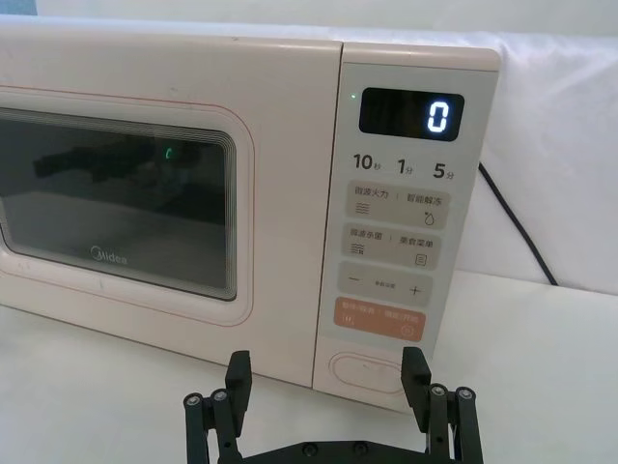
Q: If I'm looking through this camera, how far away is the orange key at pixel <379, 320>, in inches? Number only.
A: 9.8
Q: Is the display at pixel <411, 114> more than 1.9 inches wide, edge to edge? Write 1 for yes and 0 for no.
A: 0
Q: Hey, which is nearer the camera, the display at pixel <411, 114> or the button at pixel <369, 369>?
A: display
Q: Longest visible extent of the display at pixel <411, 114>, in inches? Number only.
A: 2.1
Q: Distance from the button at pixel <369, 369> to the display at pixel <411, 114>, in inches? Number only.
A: 6.7
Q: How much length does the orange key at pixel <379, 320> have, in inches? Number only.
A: 2.3
